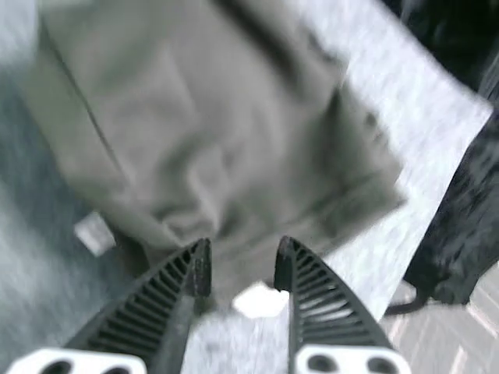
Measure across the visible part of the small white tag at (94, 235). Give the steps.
True span ~ 2.0 cm
Edges: (83, 218), (105, 251)
Apparent span = sqrt((105 - 83)**2 + (251 - 218)**2) = 40 px
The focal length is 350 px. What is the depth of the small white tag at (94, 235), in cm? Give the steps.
Depth = focal length * true span / apparent span = 350 * 2.0 / 40 = 17.5 cm
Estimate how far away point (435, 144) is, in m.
0.297
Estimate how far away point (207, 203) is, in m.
0.186
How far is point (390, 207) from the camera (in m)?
0.204
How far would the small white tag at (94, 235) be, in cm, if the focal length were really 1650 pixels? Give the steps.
Depth = focal length * true span / apparent span = 1650 * 2.0 / 40 = 82.5 cm
